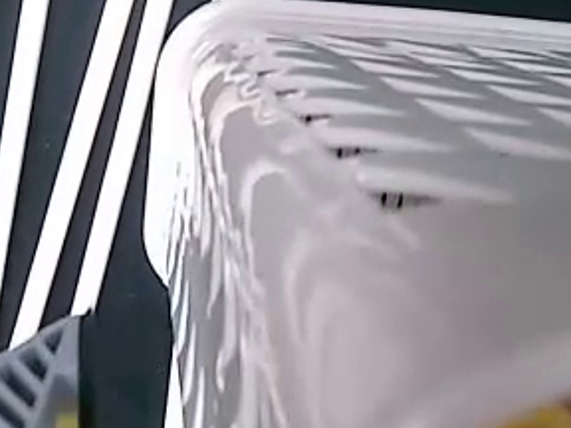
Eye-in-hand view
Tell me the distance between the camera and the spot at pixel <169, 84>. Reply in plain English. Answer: The spot at pixel <169, 84> appears at a camera distance of 19.9cm.
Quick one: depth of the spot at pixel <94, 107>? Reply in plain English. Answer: The camera is separated from the spot at pixel <94, 107> by 20.6cm.
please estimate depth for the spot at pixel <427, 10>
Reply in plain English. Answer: From the lens, the spot at pixel <427, 10> is about 21.1cm away.
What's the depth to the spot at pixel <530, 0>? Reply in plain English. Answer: The estimated depth of the spot at pixel <530, 0> from the camera is 21.3cm.
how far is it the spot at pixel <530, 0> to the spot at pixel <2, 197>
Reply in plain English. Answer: The actual distance between the spot at pixel <530, 0> and the spot at pixel <2, 197> is close to 12.9cm.
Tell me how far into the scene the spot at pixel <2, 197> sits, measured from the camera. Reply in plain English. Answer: From the lens, the spot at pixel <2, 197> is about 21.0cm away.
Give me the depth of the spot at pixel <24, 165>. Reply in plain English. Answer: In this image, the depth of the spot at pixel <24, 165> is roughly 21.0cm.
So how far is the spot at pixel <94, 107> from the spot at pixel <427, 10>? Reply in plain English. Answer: Going straight from the spot at pixel <94, 107> to the spot at pixel <427, 10> covers 7.8cm.
